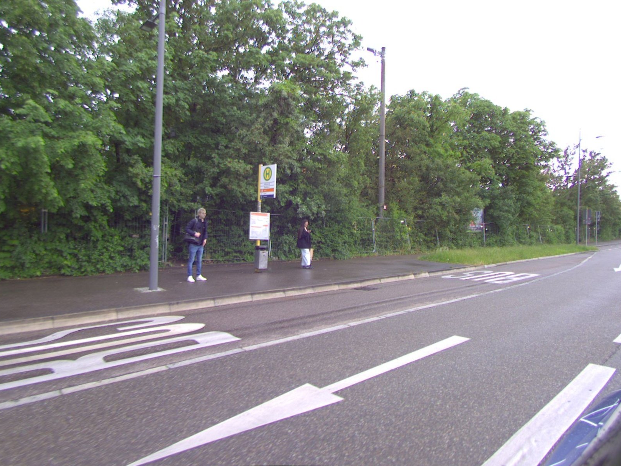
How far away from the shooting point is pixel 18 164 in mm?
7758

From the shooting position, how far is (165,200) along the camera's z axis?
12720 mm

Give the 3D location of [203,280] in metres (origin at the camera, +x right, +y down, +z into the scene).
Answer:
(-2.83, 1.22, 10.00)

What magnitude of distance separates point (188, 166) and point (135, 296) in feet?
26.3

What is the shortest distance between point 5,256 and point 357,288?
937cm

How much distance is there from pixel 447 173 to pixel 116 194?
2148 centimetres

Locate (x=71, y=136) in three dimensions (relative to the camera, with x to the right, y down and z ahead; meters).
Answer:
(-5.74, -2.22, 8.86)

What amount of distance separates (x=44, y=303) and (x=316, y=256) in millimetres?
11926

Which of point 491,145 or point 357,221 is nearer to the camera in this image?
point 357,221

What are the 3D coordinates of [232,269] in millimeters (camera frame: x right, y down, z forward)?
(-2561, 1154, 12511)

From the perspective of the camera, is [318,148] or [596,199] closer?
[318,148]

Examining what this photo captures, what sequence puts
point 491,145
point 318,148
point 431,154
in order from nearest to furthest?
point 318,148
point 431,154
point 491,145

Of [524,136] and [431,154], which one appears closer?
[431,154]

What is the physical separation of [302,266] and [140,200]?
5.90 meters

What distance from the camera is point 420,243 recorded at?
24646 mm

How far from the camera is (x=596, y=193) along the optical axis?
51661mm

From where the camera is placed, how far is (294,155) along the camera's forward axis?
1590 centimetres

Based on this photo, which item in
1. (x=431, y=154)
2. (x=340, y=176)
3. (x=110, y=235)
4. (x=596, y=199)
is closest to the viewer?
(x=110, y=235)

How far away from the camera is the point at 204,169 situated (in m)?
13.8

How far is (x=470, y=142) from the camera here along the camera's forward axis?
32478 millimetres

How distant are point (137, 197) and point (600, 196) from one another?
5794 centimetres

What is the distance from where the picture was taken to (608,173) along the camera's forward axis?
55511 mm

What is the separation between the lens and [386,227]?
22.8m
